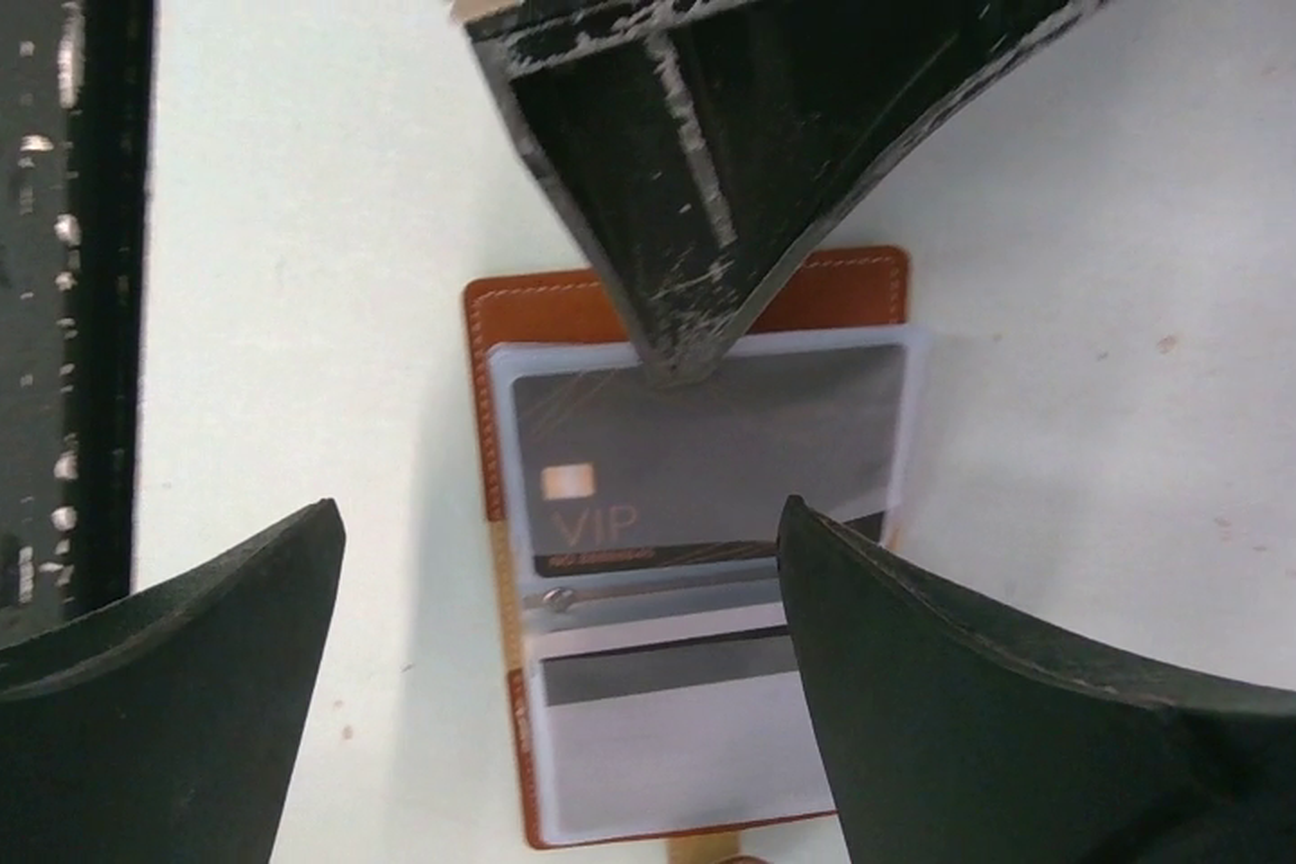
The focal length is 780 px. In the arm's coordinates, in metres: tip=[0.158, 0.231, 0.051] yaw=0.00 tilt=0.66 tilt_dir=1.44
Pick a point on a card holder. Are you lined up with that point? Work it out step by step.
Card holder: at (645, 647)
Where the gripper would land if it went straight down: (545, 478)
Error right in the image ≈ 0.025 m
Error up in the image ≈ -0.045 m
Image right, in the arm's axes = (cos(yaw), sin(yaw)) = (cos(0.00), sin(0.00)) = (1.000, 0.000)
Image up, in the arm's axes = (-sin(yaw), cos(yaw)) = (0.000, 1.000)
Move = error right × image right + error up × image up = 0.025 × (1.000, 0.000) + (-0.045) × (0.000, 1.000) = (0.025, -0.045) m
Target = tip + move = (0.158, 0.231) + (0.025, -0.045) = (0.183, 0.186) m
Distance to move = √(0.025² + (-0.045)²) = 0.051 m
Lined up (within 0.02 m)? 0.051 ≥ 0.02, so no
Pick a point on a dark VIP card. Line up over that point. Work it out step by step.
Dark VIP card: at (661, 468)
Where the gripper would land if it went straight down: (545, 478)
Error right in the image ≈ 0.027 m
Error up in the image ≈ 0.002 m
Image right, in the arm's axes = (cos(yaw), sin(yaw)) = (cos(0.00), sin(0.00)) = (1.000, 0.000)
Image up, in the arm's axes = (-sin(yaw), cos(yaw)) = (0.000, 1.000)
Move = error right × image right + error up × image up = 0.027 × (1.000, 0.000) + 0.002 × (0.000, 1.000) = (0.027, 0.002) m
Target = tip + move = (0.158, 0.231) + (0.027, 0.002) = (0.185, 0.233) m
Distance to move = √(0.027² + 0.002²) = 0.027 m
Lined up before the move (within 0.02 m)? 0.027 ≥ 0.02, so no
